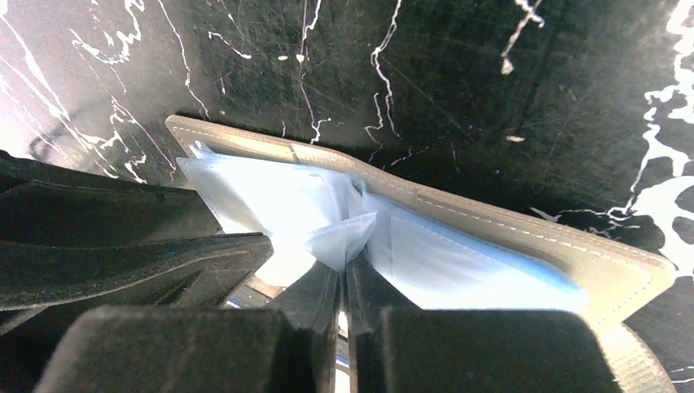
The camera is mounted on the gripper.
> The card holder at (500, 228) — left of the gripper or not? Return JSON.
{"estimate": false}
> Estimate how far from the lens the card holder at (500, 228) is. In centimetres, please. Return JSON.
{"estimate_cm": 10}
